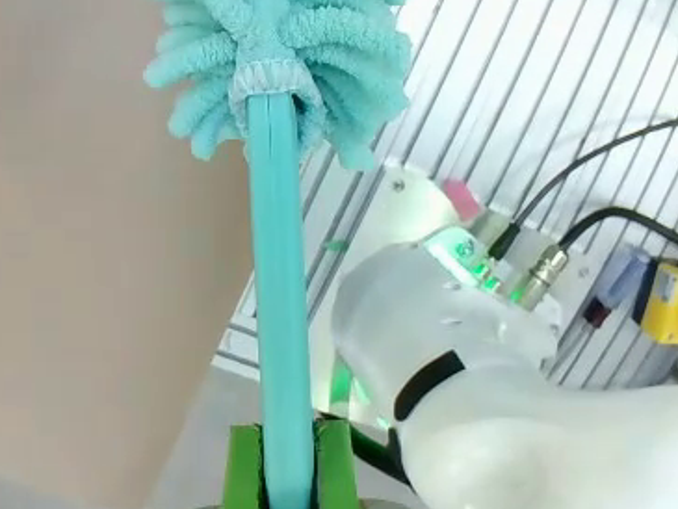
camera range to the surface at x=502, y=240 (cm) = 55.6
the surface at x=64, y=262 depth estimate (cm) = 41.0
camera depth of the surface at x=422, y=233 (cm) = 58.3
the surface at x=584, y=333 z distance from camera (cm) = 66.3
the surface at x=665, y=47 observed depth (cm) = 57.8
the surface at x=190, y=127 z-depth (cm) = 13.9
